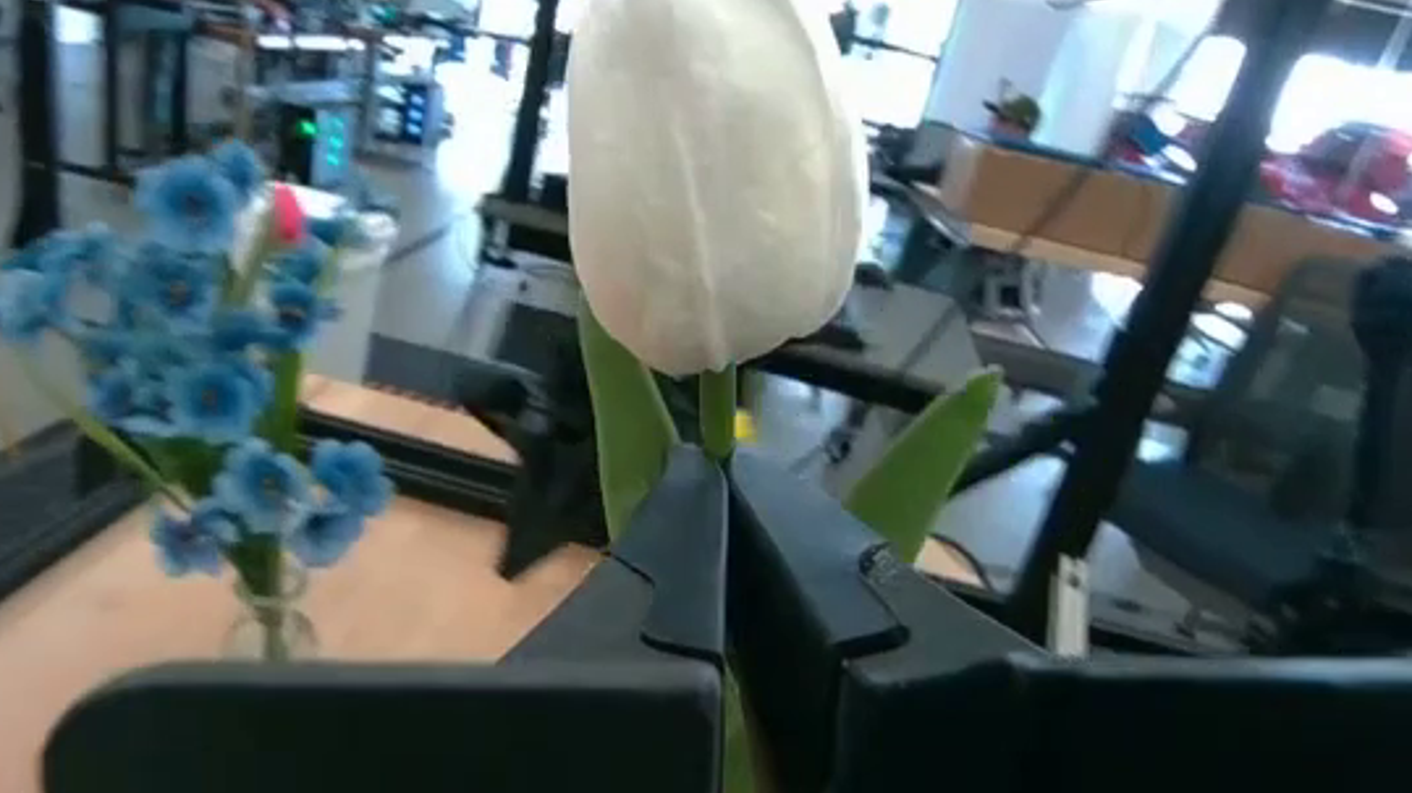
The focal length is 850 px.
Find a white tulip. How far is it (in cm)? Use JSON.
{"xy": [716, 134], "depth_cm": 9.7}
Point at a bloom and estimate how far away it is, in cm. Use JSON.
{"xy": [187, 194], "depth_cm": 32.8}
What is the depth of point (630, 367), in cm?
11.6
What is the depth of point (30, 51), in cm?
317.8
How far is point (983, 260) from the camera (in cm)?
240.6
